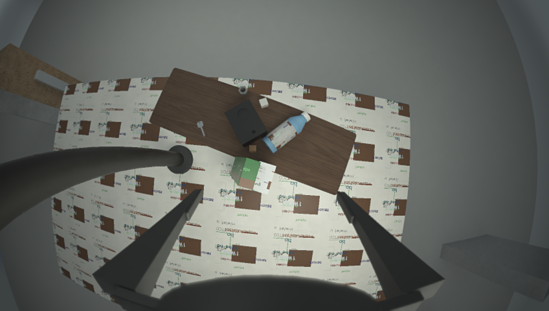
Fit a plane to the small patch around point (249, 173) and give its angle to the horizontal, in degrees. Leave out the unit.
14
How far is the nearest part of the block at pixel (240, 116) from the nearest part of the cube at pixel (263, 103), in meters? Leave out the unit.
0.025
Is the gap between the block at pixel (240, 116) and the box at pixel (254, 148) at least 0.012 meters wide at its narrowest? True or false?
False
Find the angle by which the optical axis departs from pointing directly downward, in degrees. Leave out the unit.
5
